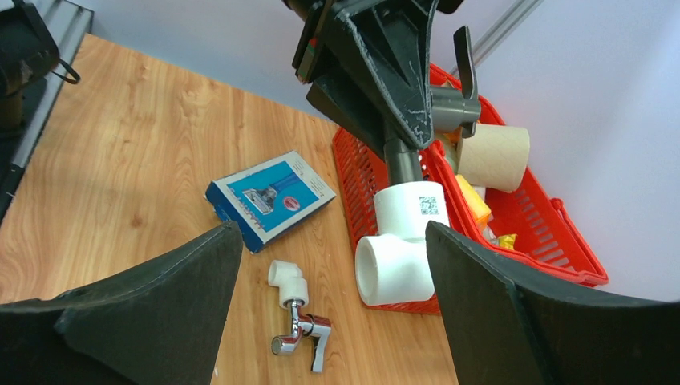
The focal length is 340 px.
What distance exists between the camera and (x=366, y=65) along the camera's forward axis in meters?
0.18

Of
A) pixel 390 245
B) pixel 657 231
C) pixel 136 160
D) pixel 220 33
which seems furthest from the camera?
pixel 220 33

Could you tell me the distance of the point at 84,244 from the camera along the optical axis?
0.37 m

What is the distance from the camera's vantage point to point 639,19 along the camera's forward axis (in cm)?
56.7

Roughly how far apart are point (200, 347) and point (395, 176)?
124mm

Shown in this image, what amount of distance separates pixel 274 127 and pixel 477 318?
623 mm

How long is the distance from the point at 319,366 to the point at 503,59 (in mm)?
729

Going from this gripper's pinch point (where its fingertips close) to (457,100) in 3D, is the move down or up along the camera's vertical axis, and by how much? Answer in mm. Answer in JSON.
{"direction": "up", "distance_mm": 73}

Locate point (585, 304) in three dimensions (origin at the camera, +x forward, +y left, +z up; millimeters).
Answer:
(61, -45, -20)

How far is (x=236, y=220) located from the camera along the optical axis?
468 millimetres

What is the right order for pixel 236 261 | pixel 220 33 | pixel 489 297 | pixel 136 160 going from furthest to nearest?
pixel 220 33, pixel 136 160, pixel 236 261, pixel 489 297

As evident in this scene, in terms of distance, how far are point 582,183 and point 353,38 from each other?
588 millimetres

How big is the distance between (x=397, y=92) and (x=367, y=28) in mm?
39

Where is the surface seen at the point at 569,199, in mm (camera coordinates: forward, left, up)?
(596, -408, -15)

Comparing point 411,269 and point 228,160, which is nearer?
point 411,269

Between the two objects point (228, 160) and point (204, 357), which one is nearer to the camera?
point (204, 357)

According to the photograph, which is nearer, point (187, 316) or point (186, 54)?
point (187, 316)

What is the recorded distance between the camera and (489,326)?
93 millimetres

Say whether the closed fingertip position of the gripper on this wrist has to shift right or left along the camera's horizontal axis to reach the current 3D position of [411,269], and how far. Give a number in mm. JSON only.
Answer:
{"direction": "right", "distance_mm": 42}

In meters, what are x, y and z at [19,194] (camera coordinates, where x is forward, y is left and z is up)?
(0.360, 0.335, -0.004)

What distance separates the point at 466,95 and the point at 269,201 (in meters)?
0.35

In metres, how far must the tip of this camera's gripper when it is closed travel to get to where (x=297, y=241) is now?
0.40

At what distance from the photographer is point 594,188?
57.0 cm

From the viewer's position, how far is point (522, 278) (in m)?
0.09

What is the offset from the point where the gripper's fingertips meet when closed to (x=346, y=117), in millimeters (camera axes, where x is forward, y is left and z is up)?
(64, -12, 63)

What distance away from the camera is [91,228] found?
38.0cm

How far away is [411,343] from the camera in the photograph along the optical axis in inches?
21.26
